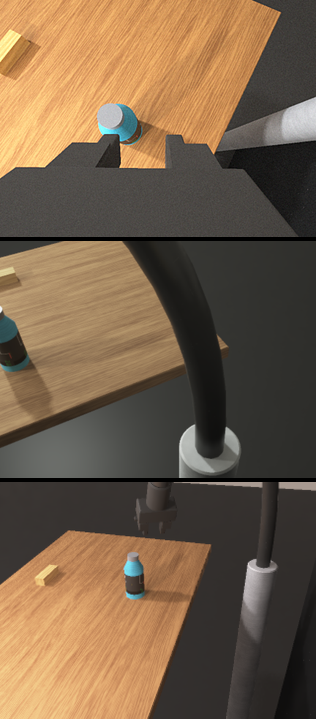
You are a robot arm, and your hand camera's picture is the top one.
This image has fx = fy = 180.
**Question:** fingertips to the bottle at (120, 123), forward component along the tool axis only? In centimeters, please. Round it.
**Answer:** 9 centimeters forward.

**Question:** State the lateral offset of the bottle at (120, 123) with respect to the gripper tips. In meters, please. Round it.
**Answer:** About 0.03 meters left, I think.

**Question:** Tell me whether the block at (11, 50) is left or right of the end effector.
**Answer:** Left!

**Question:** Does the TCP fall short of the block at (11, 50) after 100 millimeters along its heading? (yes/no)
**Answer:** yes

